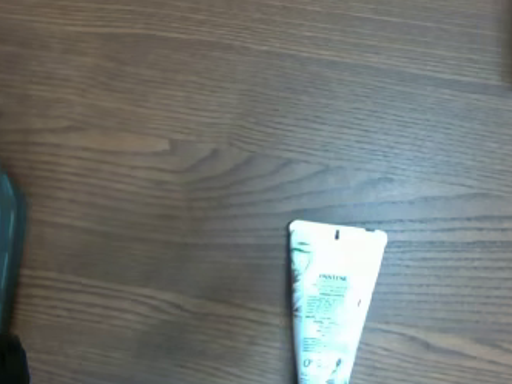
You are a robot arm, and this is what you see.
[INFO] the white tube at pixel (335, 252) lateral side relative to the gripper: right
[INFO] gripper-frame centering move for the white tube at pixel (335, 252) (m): 0.042 to the right, then 0.147 down
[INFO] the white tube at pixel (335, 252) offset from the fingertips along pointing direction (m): 0.259
